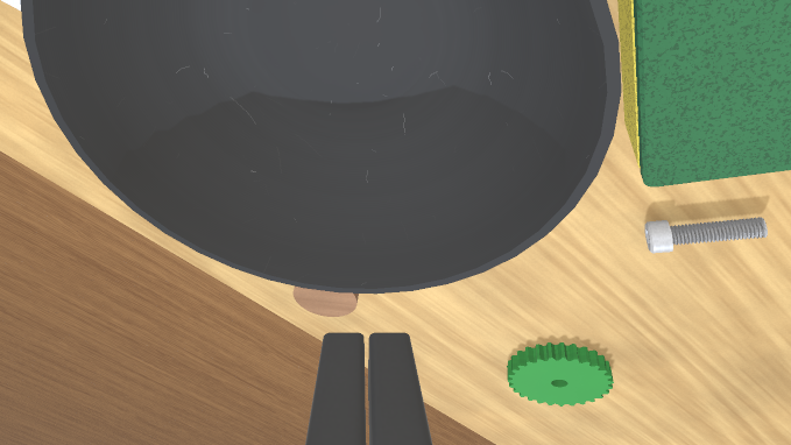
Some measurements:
**Question:** How far ahead along the tool axis is the bowl @ (x=326, y=71) from the TCP?
**Answer:** 0.109 metres

**Question:** Looking down from my wrist, is the bowl @ (x=326, y=71) off to my left?
**Answer:** yes

**Question:** How far away from the fingertips is the bolt?
**Answer:** 0.165 metres

